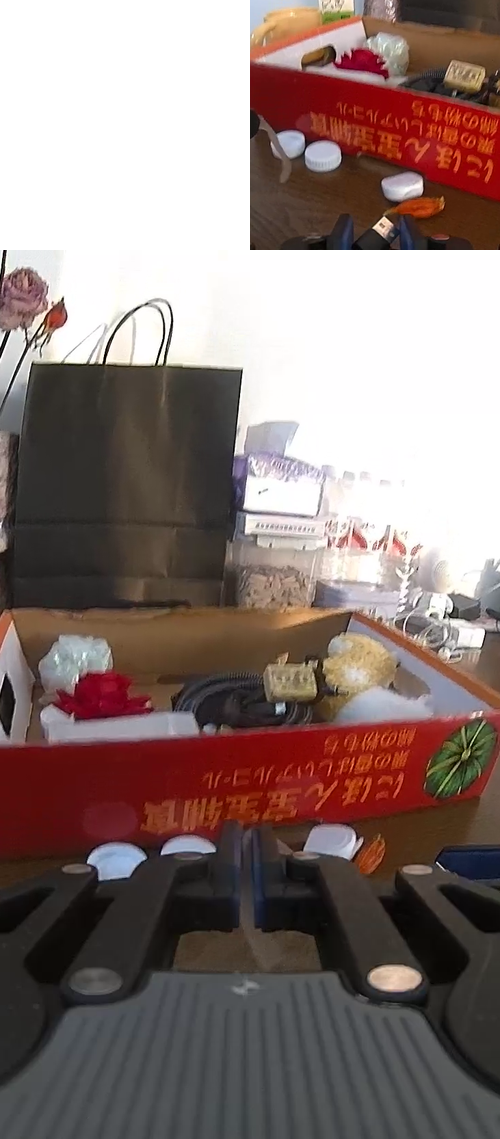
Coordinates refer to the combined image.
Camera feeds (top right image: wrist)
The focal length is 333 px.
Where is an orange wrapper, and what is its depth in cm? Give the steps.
Position in the image: (420, 207)
Endpoints: (390, 208), (443, 207)
Apparent size = sqrt((443 - 390)**2 + (208 - 207)**2) = 53 px
Real size ~ 3.6 cm
Distance from the camera = focal length * real size / apparent size = 333 * 3.6 / 53 = 22.6 cm
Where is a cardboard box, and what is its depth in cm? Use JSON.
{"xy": [433, 130], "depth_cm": 22.3}
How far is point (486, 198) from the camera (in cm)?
23.1
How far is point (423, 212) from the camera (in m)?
0.21
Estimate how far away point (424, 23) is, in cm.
60.2
